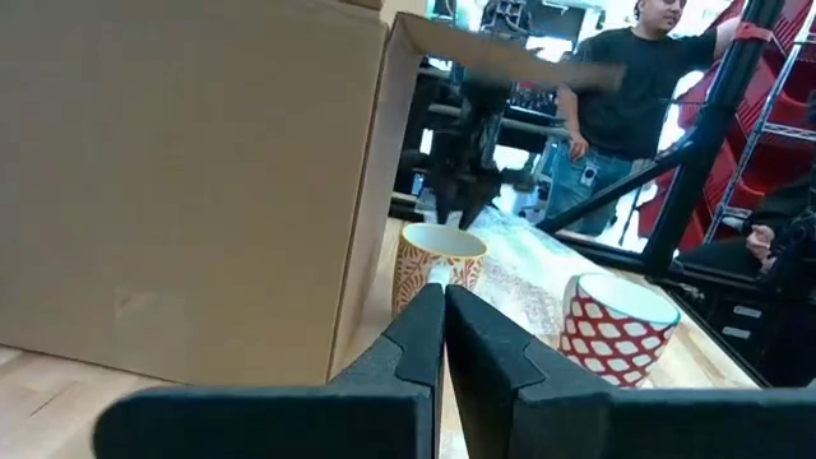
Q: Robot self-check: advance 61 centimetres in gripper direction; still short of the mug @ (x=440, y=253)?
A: nope
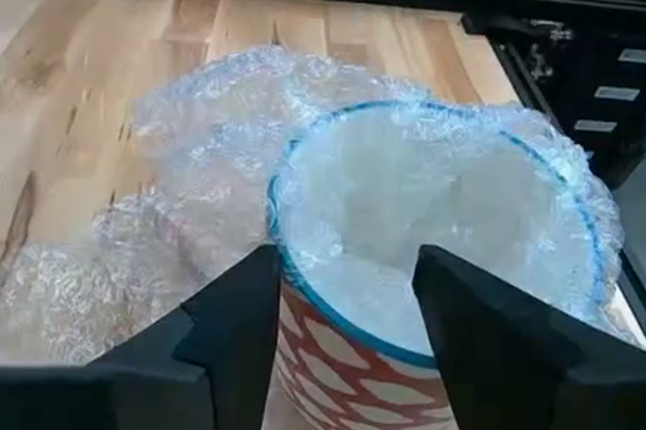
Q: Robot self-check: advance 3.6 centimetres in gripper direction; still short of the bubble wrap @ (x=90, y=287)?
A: yep
